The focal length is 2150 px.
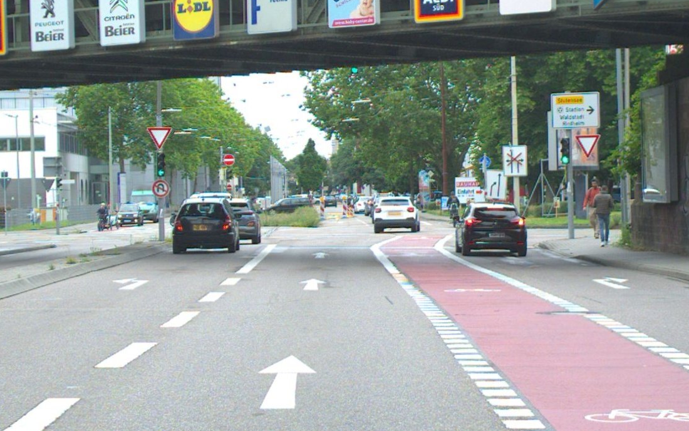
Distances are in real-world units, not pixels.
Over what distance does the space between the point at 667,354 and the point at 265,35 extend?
1194 inches

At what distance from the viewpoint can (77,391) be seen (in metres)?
16.3

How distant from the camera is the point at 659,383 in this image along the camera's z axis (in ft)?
55.3

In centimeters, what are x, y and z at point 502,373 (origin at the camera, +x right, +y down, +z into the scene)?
(132, 131, 1789)

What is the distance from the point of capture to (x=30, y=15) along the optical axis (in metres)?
53.1

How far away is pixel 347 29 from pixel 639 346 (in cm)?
2781

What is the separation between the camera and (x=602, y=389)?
1643cm

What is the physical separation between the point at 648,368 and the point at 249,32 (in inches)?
1253

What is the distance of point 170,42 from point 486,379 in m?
34.3

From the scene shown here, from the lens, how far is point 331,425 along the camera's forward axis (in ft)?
45.7

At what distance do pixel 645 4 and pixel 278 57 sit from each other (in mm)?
14934

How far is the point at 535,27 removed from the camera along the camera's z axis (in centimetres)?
5004

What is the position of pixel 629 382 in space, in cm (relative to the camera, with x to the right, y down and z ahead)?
(224, 131, 1690)

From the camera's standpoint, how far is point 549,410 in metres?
14.8

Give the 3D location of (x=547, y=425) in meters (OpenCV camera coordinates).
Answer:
(1.31, 1.34, 13.88)

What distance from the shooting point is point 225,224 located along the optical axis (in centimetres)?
5927

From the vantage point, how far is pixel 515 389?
1640cm

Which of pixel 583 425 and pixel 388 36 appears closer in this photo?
pixel 583 425

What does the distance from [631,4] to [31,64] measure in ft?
64.4
